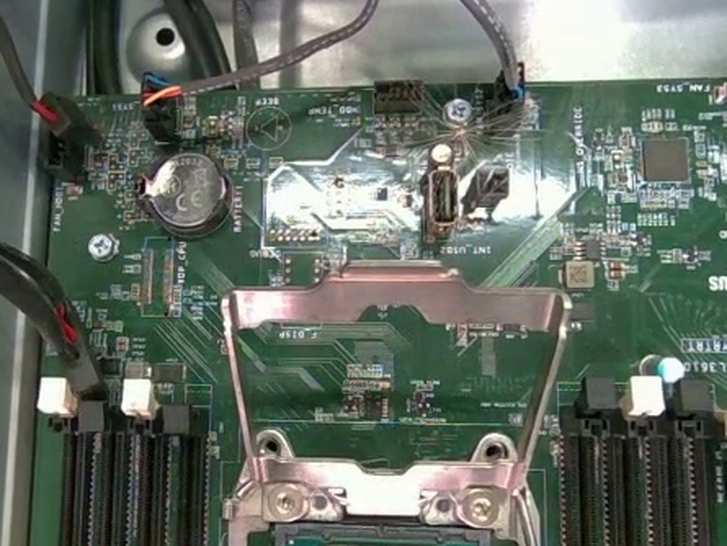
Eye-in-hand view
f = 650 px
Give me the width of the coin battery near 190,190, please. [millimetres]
roughly 23 millimetres
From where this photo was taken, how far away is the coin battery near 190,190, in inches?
roughly 7 inches
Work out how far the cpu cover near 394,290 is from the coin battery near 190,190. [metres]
roughly 0.08 metres
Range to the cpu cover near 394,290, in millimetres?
roughly 110 millimetres
